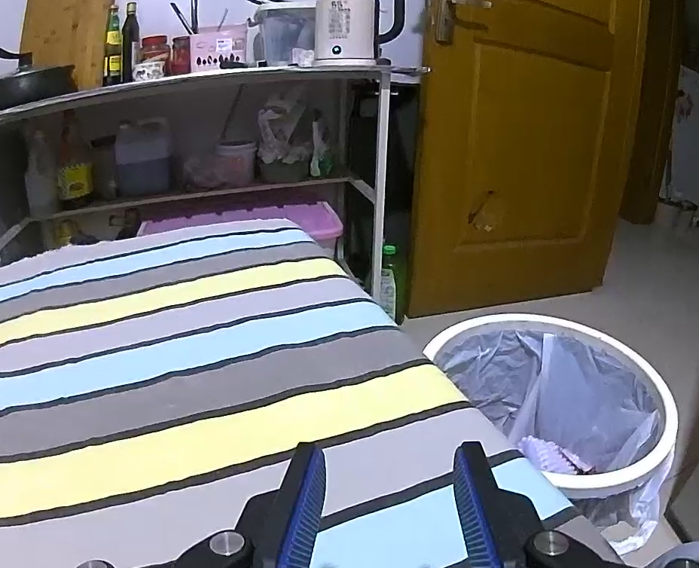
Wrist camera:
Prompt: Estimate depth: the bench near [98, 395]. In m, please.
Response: 0.289

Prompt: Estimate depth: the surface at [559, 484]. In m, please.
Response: 0.268

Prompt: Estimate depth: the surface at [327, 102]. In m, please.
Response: 1.371

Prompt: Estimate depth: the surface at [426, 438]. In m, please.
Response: 0.260

